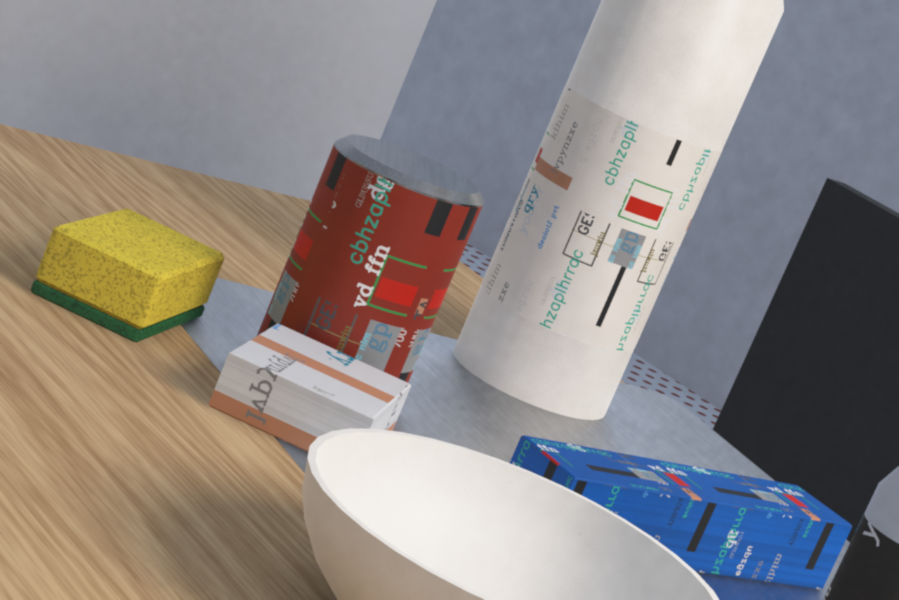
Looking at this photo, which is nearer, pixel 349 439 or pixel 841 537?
pixel 349 439

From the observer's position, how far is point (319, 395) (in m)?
0.954

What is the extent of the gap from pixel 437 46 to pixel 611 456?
209.76 inches

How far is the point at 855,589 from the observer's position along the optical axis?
2.918ft

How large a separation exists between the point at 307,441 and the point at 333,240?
0.112 meters

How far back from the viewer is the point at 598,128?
1152 mm

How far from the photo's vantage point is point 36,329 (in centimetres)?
97.1

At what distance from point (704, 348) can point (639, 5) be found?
4375mm

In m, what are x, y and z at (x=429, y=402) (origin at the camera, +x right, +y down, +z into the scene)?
(-0.010, 0.049, 1.106)

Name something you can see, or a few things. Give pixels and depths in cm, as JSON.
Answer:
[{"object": "box", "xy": [702, 511], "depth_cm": 100.3}]

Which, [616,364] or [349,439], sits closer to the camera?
[349,439]

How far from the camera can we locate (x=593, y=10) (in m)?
5.879

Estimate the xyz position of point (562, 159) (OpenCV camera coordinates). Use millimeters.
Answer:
(58, -72, 1164)

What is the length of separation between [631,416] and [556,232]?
13.1cm

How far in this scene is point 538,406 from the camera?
1.179m

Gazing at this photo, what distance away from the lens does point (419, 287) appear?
40.73 inches

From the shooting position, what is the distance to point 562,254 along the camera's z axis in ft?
3.816

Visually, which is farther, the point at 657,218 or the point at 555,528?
the point at 657,218
